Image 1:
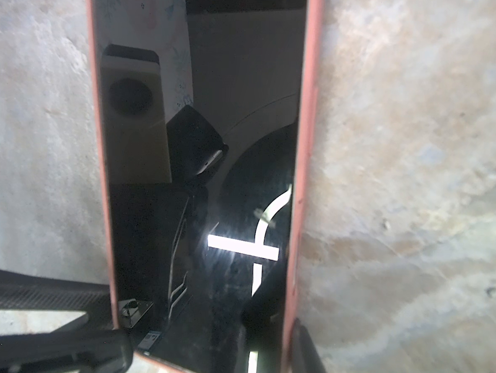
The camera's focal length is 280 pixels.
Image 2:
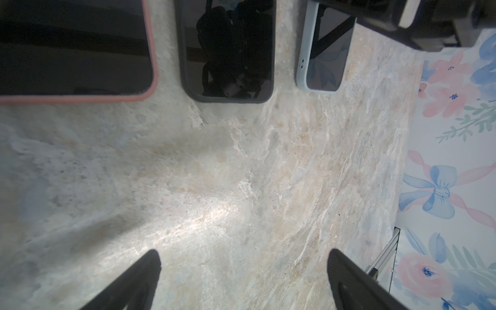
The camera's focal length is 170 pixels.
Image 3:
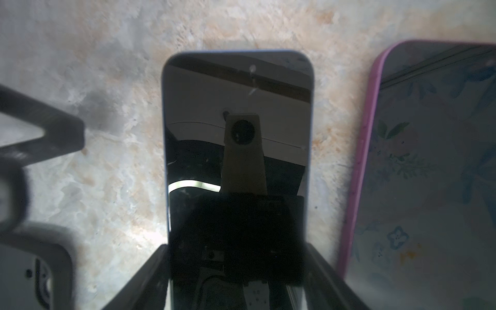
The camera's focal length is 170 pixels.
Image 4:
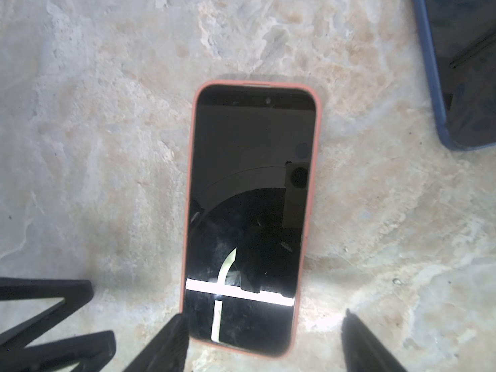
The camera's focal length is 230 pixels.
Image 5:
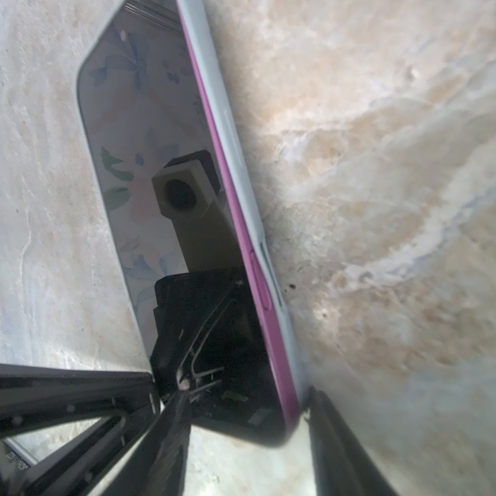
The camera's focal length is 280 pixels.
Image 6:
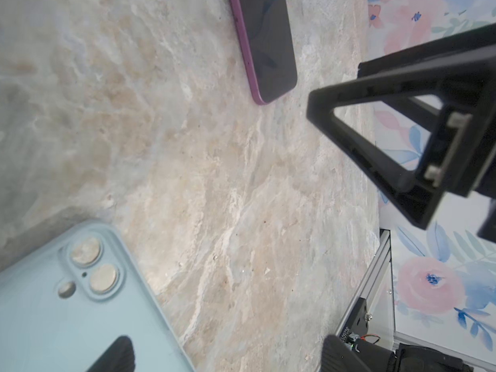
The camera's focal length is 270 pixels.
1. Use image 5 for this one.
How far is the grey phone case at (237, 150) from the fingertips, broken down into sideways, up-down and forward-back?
0.1 in left, 2.9 in up, 1.3 in forward.
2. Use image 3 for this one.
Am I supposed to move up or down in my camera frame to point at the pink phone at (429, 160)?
Up.
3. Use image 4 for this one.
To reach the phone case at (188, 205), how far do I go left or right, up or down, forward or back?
1.8 in left, 0.8 in up, 2.5 in forward.
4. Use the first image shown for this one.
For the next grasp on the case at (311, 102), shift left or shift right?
Right.
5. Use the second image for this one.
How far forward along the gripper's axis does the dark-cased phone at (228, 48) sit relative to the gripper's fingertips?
Around 2.9 in.
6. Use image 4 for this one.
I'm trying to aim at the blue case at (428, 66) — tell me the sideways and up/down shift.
3.5 in right, 3.6 in up.
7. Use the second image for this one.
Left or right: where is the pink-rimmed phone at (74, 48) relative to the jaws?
Left.
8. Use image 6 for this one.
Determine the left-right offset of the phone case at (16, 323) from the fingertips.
3.6 in left.
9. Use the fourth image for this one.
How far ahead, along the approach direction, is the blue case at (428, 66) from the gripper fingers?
Around 2.9 in.
